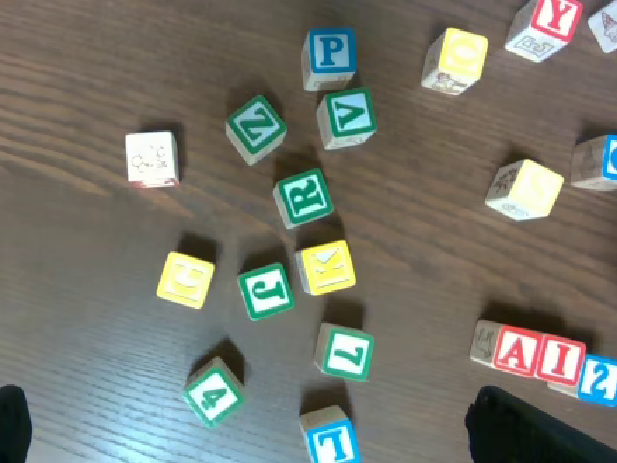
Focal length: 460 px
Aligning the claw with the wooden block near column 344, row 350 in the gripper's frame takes 63 mm to the right and 111 mm down.
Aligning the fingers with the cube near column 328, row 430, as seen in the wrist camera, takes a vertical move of 156 mm down.
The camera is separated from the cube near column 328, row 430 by 289 mm.
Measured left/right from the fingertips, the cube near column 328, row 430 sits 53 mm to the right.
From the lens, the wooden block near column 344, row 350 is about 291 mm away.
